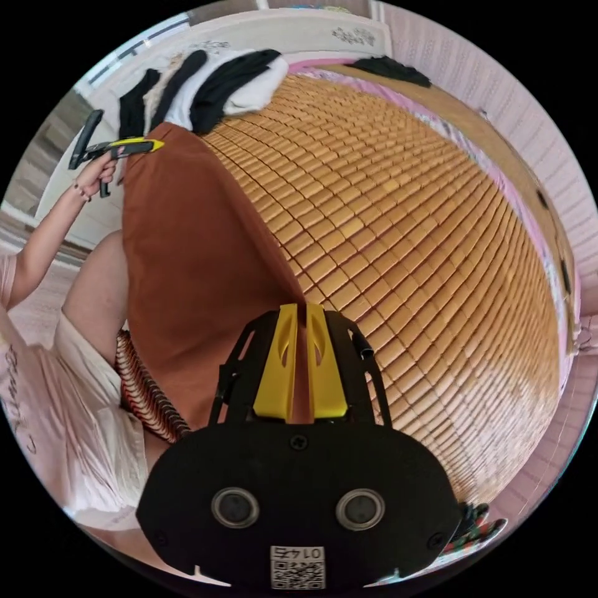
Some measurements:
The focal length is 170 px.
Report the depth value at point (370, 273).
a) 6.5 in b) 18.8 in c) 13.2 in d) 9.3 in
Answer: d
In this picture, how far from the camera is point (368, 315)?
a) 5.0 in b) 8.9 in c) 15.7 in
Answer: b
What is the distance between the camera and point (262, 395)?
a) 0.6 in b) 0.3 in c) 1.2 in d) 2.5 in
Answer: d
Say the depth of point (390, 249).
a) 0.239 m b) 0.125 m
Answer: a
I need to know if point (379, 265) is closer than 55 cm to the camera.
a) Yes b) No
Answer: a
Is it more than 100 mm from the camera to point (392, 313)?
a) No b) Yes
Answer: b
